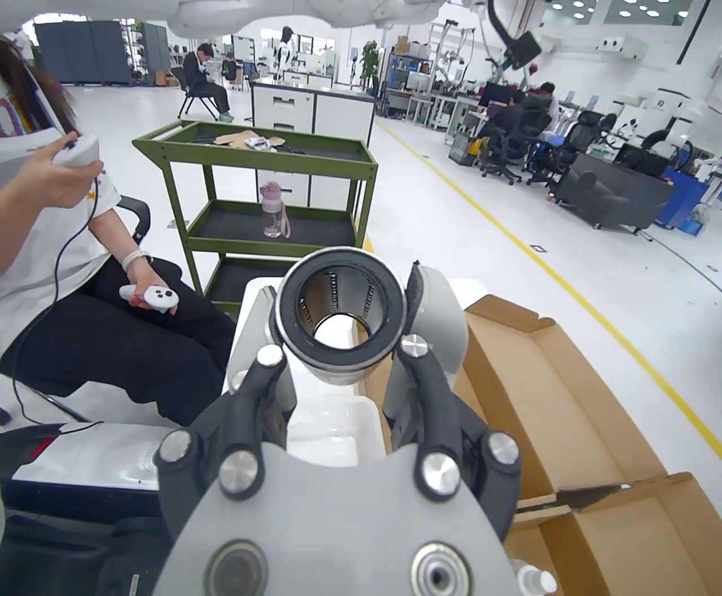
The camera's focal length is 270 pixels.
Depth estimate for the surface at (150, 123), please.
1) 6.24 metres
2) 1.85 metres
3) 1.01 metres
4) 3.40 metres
4
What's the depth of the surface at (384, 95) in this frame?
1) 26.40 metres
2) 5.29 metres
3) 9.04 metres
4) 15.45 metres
2
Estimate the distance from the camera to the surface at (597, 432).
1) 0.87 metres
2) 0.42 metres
2
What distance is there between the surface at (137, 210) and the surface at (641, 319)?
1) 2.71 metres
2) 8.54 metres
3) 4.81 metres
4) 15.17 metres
1
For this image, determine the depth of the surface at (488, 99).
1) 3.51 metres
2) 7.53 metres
1
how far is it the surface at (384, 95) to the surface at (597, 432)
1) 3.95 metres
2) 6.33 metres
2
